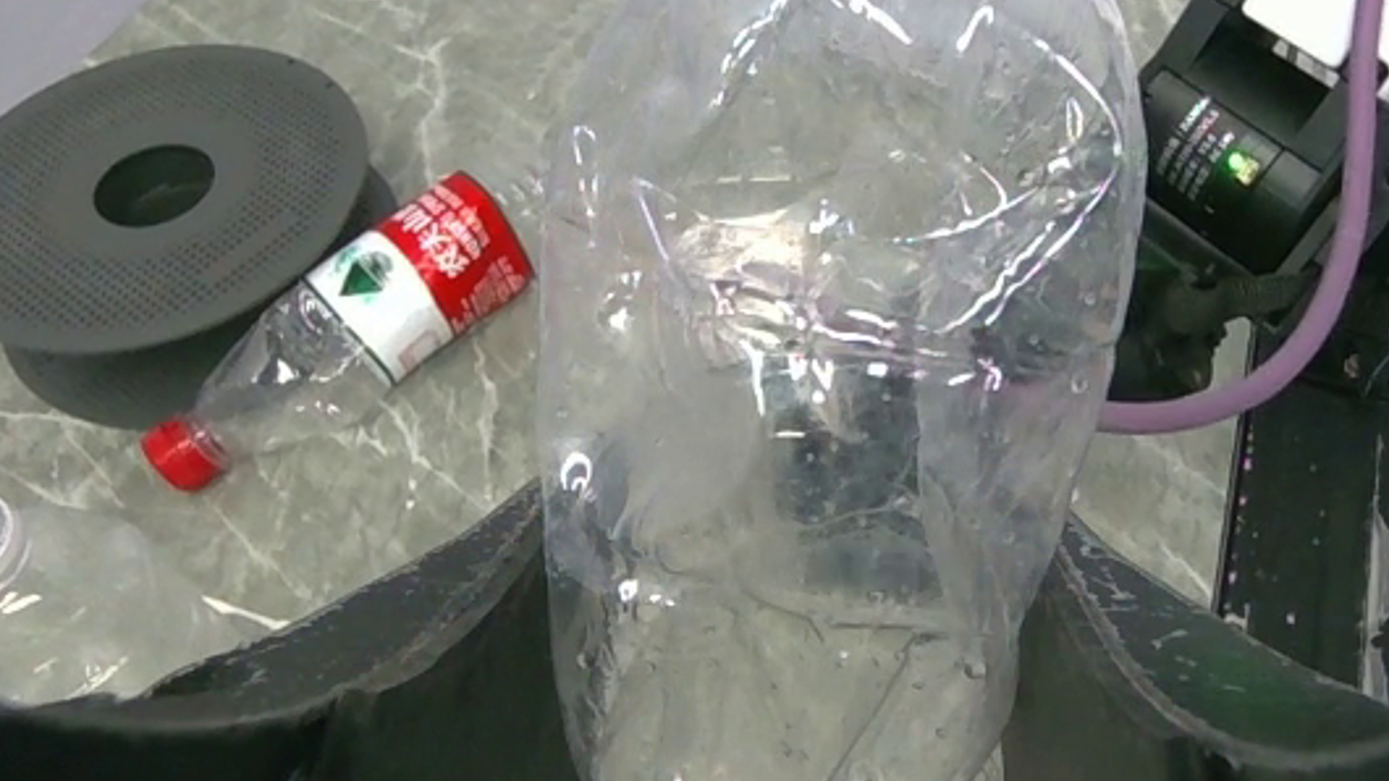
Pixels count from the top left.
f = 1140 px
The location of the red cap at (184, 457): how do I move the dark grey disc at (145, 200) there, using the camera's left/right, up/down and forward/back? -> right by 0.060 m / down by 0.123 m / back by 0.067 m
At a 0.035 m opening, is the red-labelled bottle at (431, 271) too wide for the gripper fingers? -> yes
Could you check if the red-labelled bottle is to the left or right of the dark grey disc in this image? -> right
